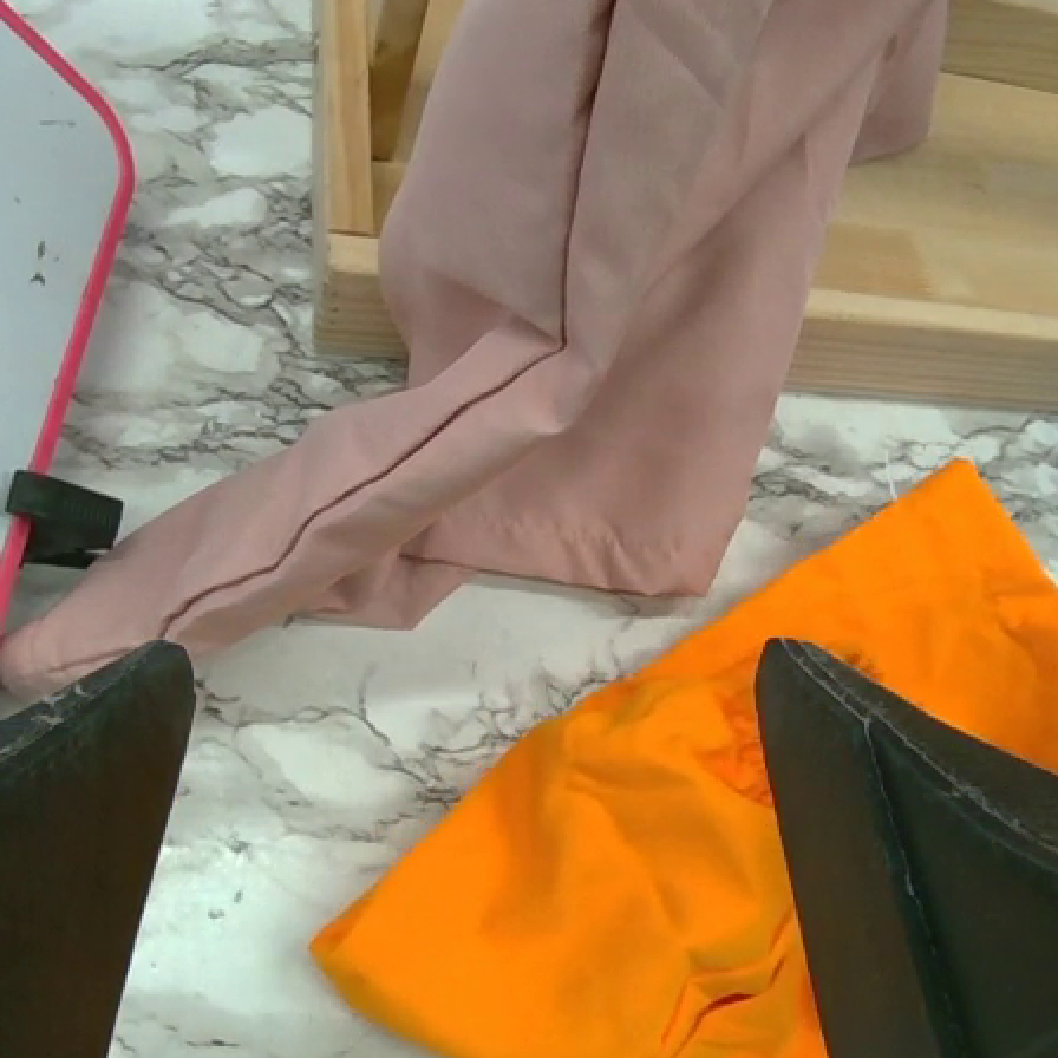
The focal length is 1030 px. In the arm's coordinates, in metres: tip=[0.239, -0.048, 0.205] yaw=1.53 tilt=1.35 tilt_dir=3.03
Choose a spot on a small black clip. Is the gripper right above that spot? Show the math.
Small black clip: pixel (79, 516)
Where the gripper would land: (331, 868)
Offset right in the image ≈ -0.084 m
Offset up in the image ≈ 0.089 m
Image right, in the arm's axes = (cos(yaw), sin(yaw)) = (cos(1.53), sin(1.53)) = (0.041, 0.999)
Image up, in the arm's axes = (-sin(yaw), cos(yaw)) = (-0.999, 0.041)
Move = offset right * image right + offset up * image up = -0.084 * (0.041, 0.999) + 0.089 * (-0.999, 0.041) = (-0.092, -0.080) m
Goal = tip + move = (0.239, -0.048) + (-0.092, -0.080) = (0.147, -0.128) m
Distance to move = sqrt((-0.092)^2 + (-0.080)^2) = 0.122 m
Lined up (within 0.02 m)? 0.122 >= 0.02, so no
